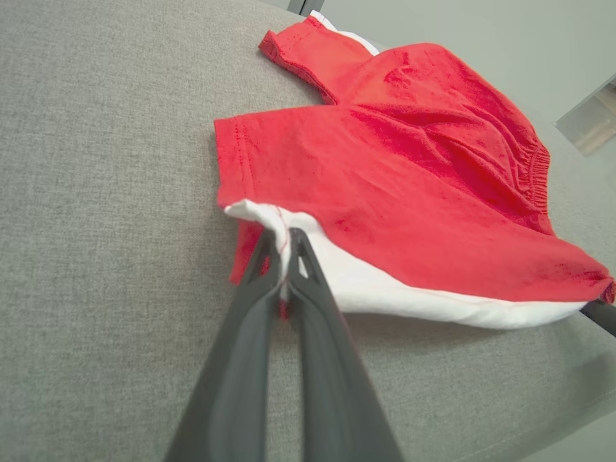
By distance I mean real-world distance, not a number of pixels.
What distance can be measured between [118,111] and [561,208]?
452 mm

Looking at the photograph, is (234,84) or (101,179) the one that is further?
(234,84)

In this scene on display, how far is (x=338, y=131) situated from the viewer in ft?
0.709

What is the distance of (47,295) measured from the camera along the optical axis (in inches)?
4.68

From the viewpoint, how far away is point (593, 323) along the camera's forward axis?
305 millimetres

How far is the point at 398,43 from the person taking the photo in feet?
2.644

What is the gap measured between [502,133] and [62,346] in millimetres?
396

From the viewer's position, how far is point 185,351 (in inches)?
5.39

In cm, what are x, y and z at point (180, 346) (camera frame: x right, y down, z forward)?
(-5.7, 5.2, 13.7)

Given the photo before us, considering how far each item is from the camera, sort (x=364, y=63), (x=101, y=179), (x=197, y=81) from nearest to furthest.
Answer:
(x=101, y=179), (x=197, y=81), (x=364, y=63)

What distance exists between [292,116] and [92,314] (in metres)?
0.158

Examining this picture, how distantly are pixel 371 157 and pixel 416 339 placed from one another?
12.4 centimetres

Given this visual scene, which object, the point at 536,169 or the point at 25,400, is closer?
the point at 25,400

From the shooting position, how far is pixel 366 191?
20.1cm

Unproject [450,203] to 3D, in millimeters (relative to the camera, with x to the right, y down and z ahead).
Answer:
(107, -22, 250)

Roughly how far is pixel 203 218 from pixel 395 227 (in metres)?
0.117

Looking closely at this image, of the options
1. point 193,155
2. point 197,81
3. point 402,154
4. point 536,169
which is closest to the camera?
point 193,155

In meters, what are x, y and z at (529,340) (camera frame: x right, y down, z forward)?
(0.166, 0.082, 0.251)

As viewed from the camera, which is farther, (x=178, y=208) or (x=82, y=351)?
(x=178, y=208)

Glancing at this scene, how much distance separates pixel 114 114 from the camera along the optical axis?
0.170 metres

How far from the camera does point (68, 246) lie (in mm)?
130

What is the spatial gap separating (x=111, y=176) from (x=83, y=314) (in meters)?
0.071

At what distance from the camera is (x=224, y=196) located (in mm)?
163
